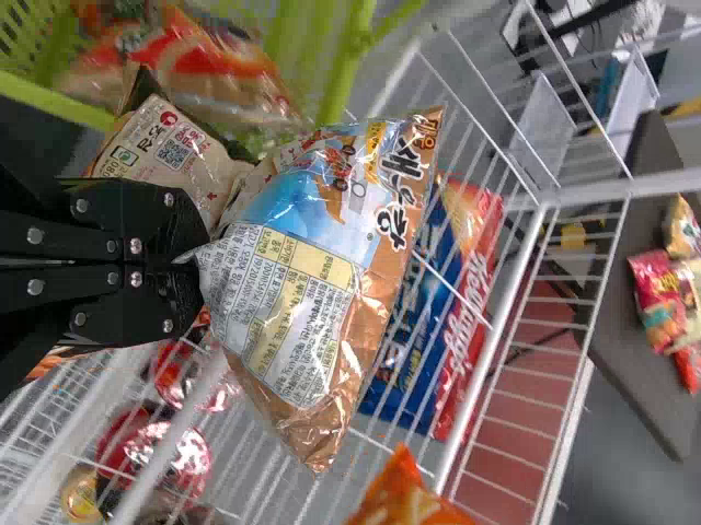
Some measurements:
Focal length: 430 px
Input: What is the distance between the camera and the point at column 645, row 302?
A. 11 inches
B. 21 inches
C. 41 inches
Output: C.
Input: how far between the point at column 627, row 427 and the point at column 645, row 302
A. 243 inches
B. 83 inches
C. 142 inches
Output: B.
Input: Is the point at column 613, row 351 nearer to the point the photo was taken from than the point at column 627, row 427?
A. No
B. Yes
Output: B.
